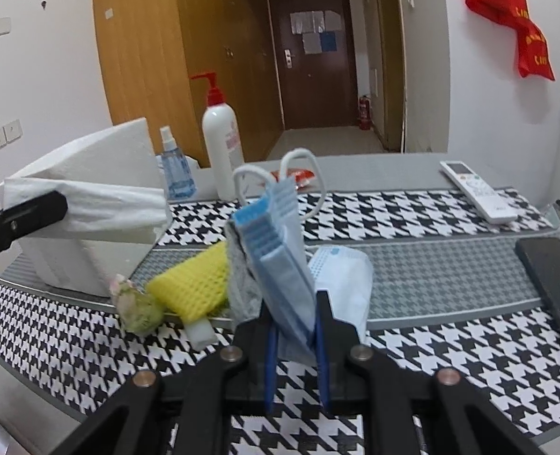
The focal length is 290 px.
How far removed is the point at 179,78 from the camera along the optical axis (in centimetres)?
128.2

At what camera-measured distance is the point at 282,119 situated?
3.715 meters

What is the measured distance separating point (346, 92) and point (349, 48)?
2.000 feet

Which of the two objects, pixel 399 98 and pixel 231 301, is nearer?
pixel 231 301

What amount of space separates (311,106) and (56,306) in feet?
12.410

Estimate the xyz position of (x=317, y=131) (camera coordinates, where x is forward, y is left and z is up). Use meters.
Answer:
(3.546, -0.479, 1.237)

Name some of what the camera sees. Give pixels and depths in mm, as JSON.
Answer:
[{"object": "white mask", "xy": [341, 280], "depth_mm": 154}, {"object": "spray bottle", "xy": [174, 172], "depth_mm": 460}, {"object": "grey cloth", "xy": [238, 289], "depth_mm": 212}, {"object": "remote", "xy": [480, 190], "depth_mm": 326}, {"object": "yellow sponge", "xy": [192, 280], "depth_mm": 254}]

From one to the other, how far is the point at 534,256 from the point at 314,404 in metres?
0.265

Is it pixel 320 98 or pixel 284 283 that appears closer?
pixel 284 283

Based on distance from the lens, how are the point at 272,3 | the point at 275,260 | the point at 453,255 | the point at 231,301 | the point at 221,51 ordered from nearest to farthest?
the point at 275,260
the point at 231,301
the point at 453,255
the point at 221,51
the point at 272,3

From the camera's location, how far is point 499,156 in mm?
1101

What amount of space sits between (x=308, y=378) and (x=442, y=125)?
1.407m

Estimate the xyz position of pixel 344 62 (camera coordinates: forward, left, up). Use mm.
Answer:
(3187, -804, 2115)

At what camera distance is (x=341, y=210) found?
1.202ft

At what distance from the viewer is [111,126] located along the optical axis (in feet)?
4.787

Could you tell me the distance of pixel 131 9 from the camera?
1061 mm

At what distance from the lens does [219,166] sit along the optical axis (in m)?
0.408

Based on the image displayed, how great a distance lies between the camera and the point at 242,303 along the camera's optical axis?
0.207 m
